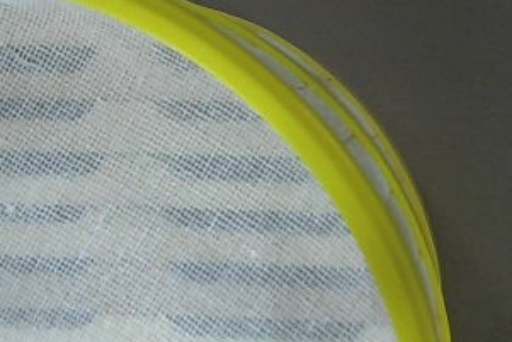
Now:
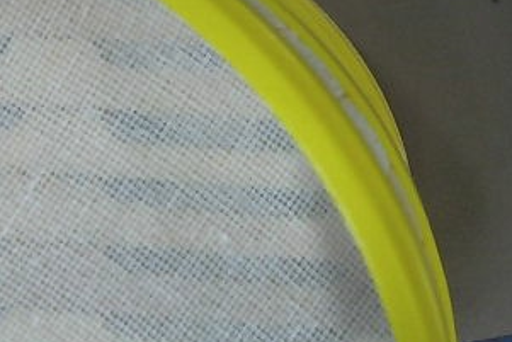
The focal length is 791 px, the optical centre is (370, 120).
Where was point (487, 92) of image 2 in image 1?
[509, 266]
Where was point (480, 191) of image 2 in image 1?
out of view
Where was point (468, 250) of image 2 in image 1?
out of view
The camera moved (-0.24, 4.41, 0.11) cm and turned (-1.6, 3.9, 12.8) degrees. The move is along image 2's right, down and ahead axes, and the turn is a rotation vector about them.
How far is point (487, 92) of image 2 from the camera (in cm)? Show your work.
In image 1: (509, 266)
Lens distortion: small
With the camera's turn undone = (509, 266) rotated by (1.6, -3.9, -12.8) degrees = (480, 214)
Parallax in y = 214 - 92 = 122 px
Pixels from centre = 214 - 120 = 94 px
Depth = (focal length * move down - pixels from centre * move ahead) / parallax = (791 * 4.41 - 94 * 0.11) / 122 = (3488.31 - 10.34) / 122 = 3477.97 / 122 = 28.5 cm
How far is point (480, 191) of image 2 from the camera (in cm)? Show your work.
In image 1: out of view, so can't triangulate
Depth: about 28.8 cm
